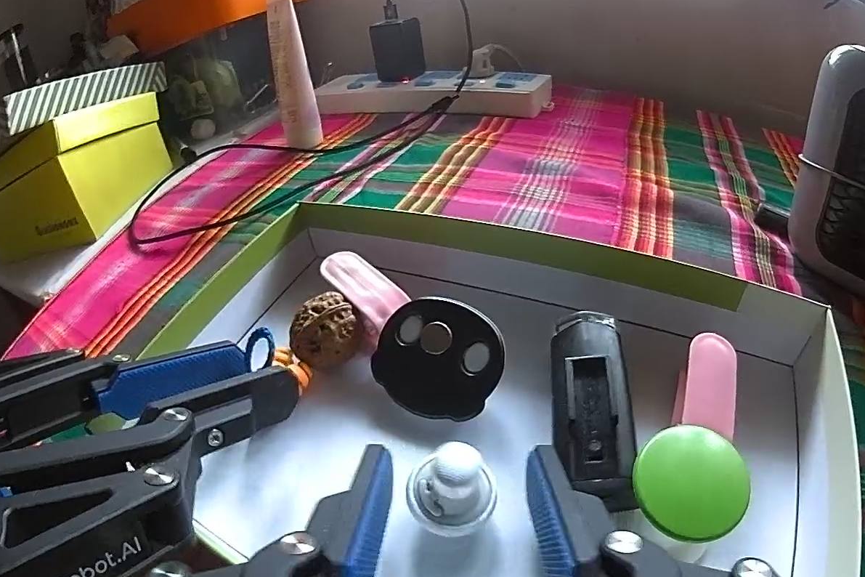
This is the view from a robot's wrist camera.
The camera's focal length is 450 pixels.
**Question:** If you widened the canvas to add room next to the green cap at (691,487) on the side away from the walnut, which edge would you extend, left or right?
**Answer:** right

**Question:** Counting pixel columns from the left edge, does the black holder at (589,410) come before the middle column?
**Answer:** no

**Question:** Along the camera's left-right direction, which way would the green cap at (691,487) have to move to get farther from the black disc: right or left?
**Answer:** right

